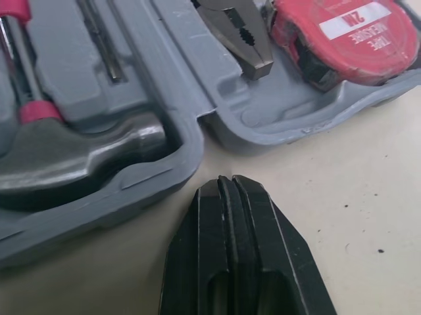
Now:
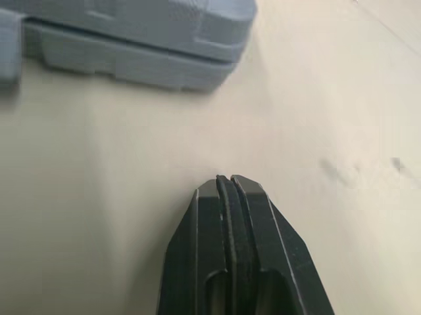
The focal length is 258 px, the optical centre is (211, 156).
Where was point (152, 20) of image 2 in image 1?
moved
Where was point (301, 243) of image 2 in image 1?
on the gripper
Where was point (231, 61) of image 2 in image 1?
moved
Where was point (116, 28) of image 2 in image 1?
moved
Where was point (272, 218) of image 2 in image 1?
on the gripper
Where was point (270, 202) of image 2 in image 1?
on the gripper
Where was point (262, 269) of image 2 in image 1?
on the gripper
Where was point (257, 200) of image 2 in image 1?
on the gripper
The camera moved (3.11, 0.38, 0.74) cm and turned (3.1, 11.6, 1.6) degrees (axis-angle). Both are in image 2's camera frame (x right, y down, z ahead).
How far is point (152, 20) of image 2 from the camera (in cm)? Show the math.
Same point in image 1: it moved, so can't triangulate
Depth by eye: about 8.0 cm
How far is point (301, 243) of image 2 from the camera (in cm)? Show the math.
Same point in image 1: it moves with the camera, so can't triangulate
Depth by eye: about 6.2 cm
